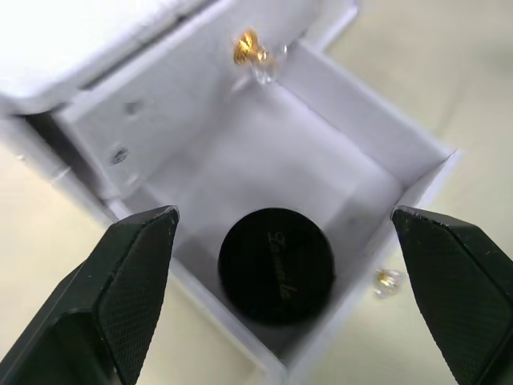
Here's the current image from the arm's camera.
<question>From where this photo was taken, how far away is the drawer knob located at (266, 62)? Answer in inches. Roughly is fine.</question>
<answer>Around 6 inches.</answer>
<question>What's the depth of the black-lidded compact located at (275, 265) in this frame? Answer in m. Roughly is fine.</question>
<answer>Its depth is about 0.13 metres.</answer>
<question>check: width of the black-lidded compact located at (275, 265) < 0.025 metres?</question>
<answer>no</answer>
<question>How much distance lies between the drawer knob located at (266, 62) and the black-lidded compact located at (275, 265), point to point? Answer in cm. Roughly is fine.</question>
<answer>About 9 centimetres, straight-line.</answer>
